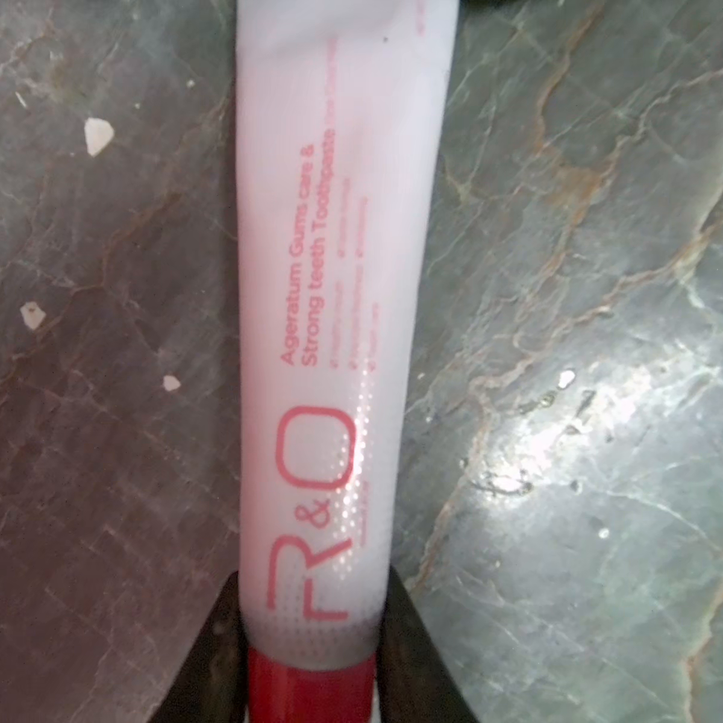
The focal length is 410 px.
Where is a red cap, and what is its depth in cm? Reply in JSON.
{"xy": [293, 696], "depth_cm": 7.3}
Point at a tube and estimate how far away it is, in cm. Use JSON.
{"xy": [341, 91], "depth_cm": 8.1}
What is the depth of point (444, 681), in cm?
6.4
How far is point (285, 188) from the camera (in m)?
0.081
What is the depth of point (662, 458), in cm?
9.0
